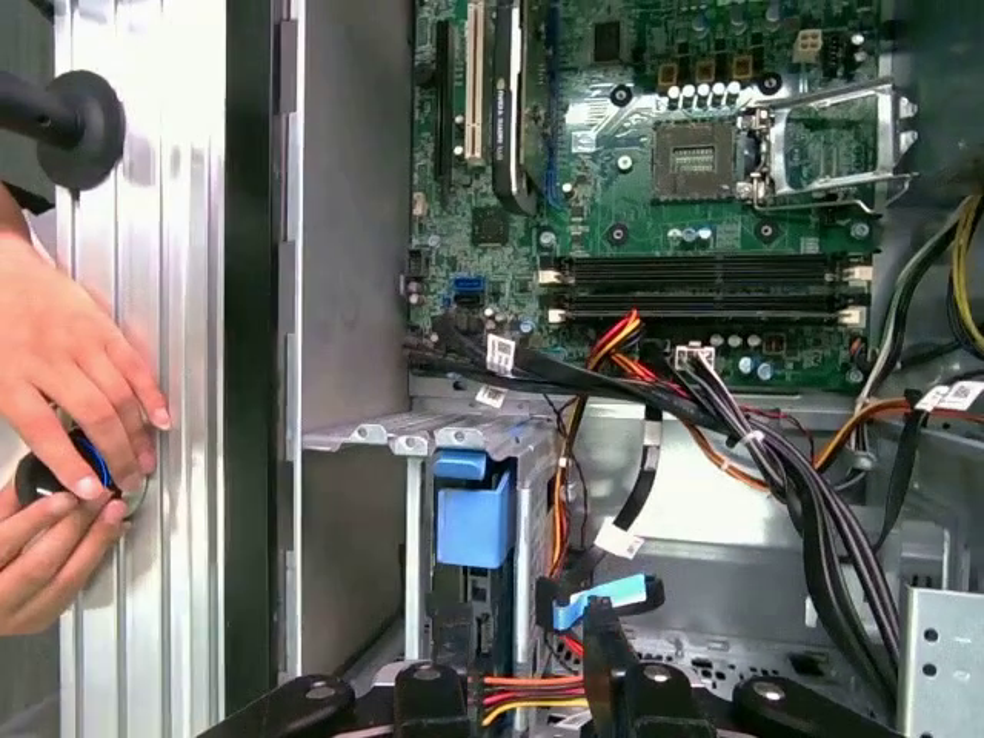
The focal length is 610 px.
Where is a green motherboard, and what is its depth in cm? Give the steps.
Pixel: (589, 142)
Opposite edges: (414, 181), (875, 198)
Size in the image = sqrt((875 - 414)^2 + (198 - 181)^2) = 461 px
Real size ≈ 23.8 cm
Depth = focal length * real size / size in the image = 610 * 23.8 / 461 = 31.5 cm
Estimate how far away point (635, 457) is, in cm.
34.8
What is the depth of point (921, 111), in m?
0.263
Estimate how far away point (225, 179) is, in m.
0.209
